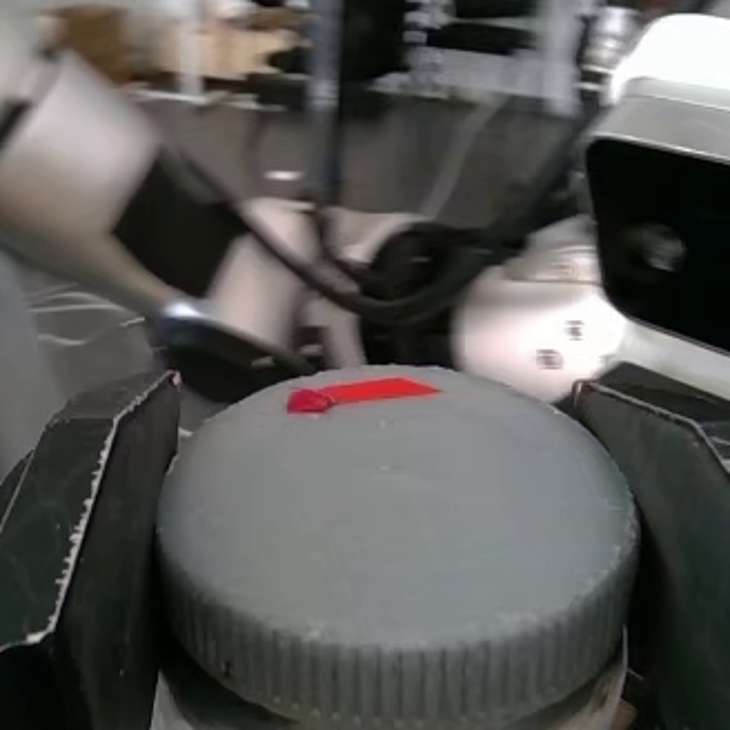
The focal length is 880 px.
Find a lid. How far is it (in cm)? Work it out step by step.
Pixel: (395, 519)
Edges: (159, 541), (633, 564)
Size in pixels = sqrt((633 - 159)^2 + (564 - 541)^2) = 475 px
Actual size: about 4.1 cm
Depth = focal length * actual size / size in pixels = 880 * 4.1 / 475 = 7.6 cm
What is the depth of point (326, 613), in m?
0.069
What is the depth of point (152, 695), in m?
0.076
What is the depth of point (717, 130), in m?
0.121
